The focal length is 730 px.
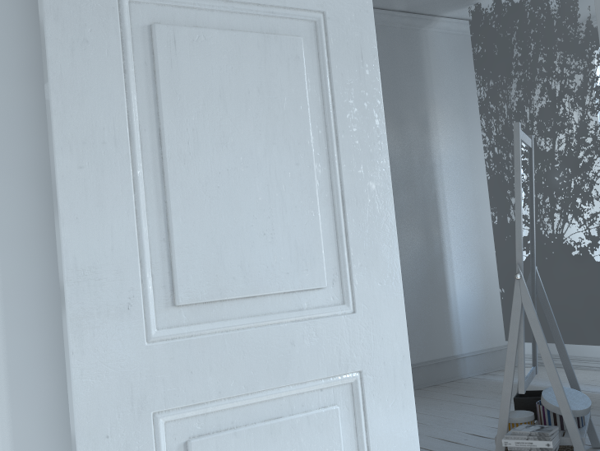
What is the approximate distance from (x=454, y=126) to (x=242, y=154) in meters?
4.68

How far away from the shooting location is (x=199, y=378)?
126 cm

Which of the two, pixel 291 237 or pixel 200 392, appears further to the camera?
pixel 291 237

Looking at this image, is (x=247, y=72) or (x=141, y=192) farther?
(x=247, y=72)

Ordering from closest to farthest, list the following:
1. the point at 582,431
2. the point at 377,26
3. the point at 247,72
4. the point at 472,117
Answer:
the point at 247,72 → the point at 582,431 → the point at 377,26 → the point at 472,117

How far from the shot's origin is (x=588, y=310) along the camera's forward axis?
15.5ft

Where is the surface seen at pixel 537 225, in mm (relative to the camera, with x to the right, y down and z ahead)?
(1668, -3, 5064)

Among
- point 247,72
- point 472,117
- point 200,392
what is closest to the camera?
point 200,392

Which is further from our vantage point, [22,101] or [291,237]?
[291,237]

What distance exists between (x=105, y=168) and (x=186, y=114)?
176 millimetres

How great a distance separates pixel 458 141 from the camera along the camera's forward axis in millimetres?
5778

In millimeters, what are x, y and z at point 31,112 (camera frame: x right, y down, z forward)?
(-448, -189, 1234)

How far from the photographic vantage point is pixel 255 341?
132 centimetres

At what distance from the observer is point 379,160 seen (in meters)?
1.49

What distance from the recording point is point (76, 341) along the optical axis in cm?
116

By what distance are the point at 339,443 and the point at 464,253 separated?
4.49m

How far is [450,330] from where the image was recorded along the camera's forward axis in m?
5.55

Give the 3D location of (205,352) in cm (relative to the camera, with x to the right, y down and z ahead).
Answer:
(-16, 22, 127)

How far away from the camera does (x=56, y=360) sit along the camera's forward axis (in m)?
1.22

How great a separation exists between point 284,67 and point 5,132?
514 mm

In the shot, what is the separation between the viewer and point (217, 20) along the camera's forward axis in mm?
1348

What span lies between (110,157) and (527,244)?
246cm

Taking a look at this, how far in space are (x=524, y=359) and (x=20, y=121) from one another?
242 centimetres
